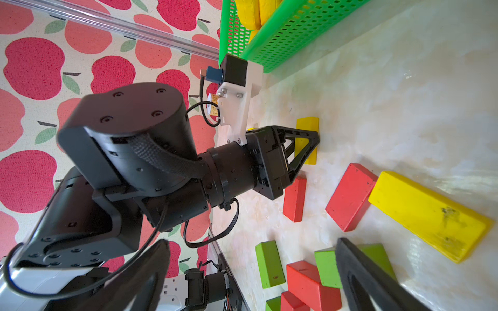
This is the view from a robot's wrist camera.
Does the green block at (x=267, y=251) appear on the left or right relative to the tool tip?
A: left
B: right
Answer: B
Does the TCP fall short of the yellow block at (x=440, y=220) after 1.2 cm along its heading?
A: No
B: Yes
Answer: B
Would moving the gripper 20 cm in its pointing direction leave it still before the green block at (x=267, y=251)?
A: Yes
B: No
Answer: B
up or down in the picture so the gripper points at the green block at (x=267, y=251)
A: up
B: down
Answer: B
Tell me the sideways offset of the red block at (x=348, y=204) relative to the end effector.
A: 10 cm left
B: 10 cm right
Answer: B
Compared with the jaws, is the yellow block at (x=440, y=220) on the left or the right?
A: right
B: left
Answer: A
